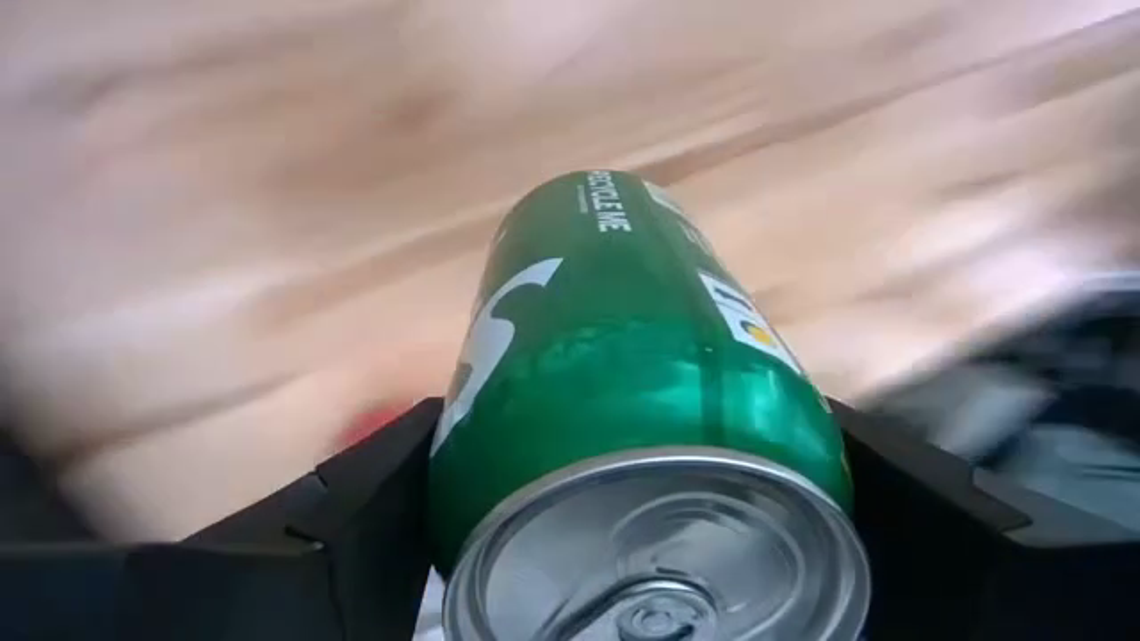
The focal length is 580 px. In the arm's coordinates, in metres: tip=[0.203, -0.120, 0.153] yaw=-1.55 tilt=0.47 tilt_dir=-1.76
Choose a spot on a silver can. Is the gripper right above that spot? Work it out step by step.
Silver can: at (663, 543)
Spot straight below the gripper: (626, 425)
Gap right in the picture: about -0.014 m (measured parallel to the ground, though from here the point appears right of the landing spot)
Gap up in the picture: about 0.006 m (measured parallel to the ground, though from here the point appears below the landing spot)
Picture right, in the arm's axes = (cos(yaw), sin(yaw)) = (cos(-1.55), sin(-1.55)) = (0.021, -1.000)
Picture up, in the arm's axes = (-sin(yaw), cos(yaw)) = (1.000, 0.021)
Move = gap right * picture right + gap up * picture up = -0.014 * (0.021, -1.000) + 0.006 * (1.000, 0.021) = (0.006, 0.014) m
Goal = tip + move = (0.203, -0.120) + (0.006, 0.014) = (0.209, -0.106) m
Distance to move = sqrt(0.006^2 + 0.014^2) = 0.015 m
Lined up (within 0.02 m)? 0.015 < 0.02, so yes
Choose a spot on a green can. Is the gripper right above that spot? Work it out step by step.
Green can: at (638, 483)
Spot straight below the gripper: (626, 425)
Gap right in the picture: about -0.018 m (measured parallel to the ground, though from here the point appears right of the landing spot)
Gap up in the picture: about 0.017 m (measured parallel to the ground, though from here the point appears below the landing spot)
Picture right, in the arm's axes = (cos(yaw), sin(yaw)) = (cos(-1.55), sin(-1.55)) = (0.021, -1.000)
Picture up, in the arm's axes = (-sin(yaw), cos(yaw)) = (1.000, 0.021)
Move = gap right * picture right + gap up * picture up = -0.018 * (0.021, -1.000) + 0.017 * (1.000, 0.021) = (0.017, 0.018) m
Goal = tip + move = (0.203, -0.120) + (0.017, 0.018) = (0.220, -0.102) m
Distance to move = sqrt(0.017^2 + 0.018^2) = 0.025 m
Lined up (within 0.02 m)? 0.025 >= 0.02, so no
